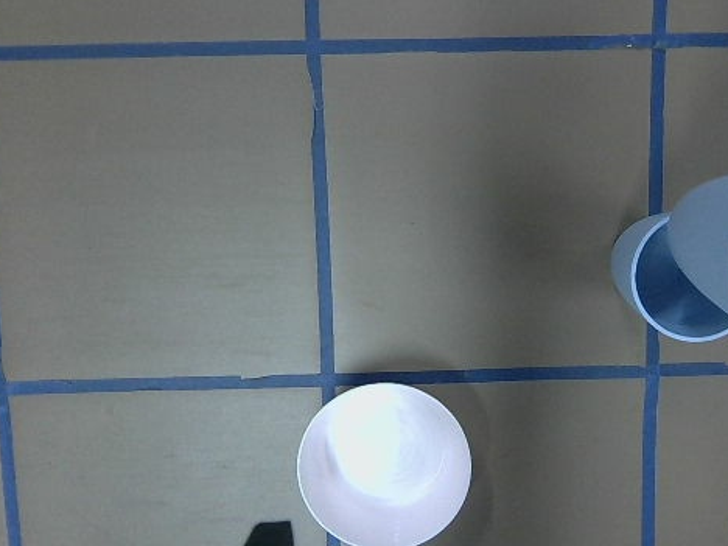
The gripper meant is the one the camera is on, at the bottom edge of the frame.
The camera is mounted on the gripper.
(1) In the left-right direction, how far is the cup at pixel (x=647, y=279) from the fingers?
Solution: Right by 11.2 cm
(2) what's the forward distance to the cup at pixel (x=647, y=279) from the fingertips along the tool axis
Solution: Approximately 31.7 cm
